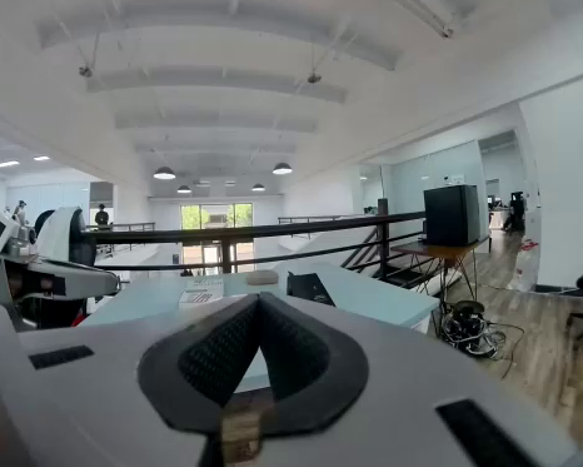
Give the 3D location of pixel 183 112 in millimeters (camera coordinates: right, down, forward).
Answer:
(-2506, -2825, 3395)

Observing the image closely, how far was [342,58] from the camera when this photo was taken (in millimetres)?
2347

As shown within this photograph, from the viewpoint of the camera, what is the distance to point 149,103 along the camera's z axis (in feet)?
9.050

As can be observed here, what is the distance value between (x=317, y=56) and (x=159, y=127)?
12.969 feet

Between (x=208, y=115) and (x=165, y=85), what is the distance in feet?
4.725

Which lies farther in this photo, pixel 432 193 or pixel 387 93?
pixel 387 93

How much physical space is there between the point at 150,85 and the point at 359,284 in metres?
4.374

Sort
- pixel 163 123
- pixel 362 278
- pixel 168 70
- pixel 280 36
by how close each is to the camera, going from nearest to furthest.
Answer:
pixel 362 278
pixel 280 36
pixel 168 70
pixel 163 123

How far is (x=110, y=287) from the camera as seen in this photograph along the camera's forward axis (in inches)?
5.85

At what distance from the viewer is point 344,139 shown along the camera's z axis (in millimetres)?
4168

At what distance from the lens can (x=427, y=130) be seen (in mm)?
2470

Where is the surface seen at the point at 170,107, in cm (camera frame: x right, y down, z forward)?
(-267.4, -280.3, 309.9)

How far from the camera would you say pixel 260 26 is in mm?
1605

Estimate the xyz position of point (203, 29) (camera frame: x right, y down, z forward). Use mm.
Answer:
(-1156, -2874, 1545)

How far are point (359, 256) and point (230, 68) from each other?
166.66 inches

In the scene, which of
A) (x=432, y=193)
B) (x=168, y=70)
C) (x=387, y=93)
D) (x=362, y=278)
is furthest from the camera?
(x=387, y=93)

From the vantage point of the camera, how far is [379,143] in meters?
3.353

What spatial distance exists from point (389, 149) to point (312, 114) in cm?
224.6

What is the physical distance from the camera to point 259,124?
434.4 cm

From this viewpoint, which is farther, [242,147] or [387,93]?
[242,147]

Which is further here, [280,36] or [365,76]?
[365,76]

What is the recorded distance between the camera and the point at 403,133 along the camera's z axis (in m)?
2.859

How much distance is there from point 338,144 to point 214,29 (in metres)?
3.622
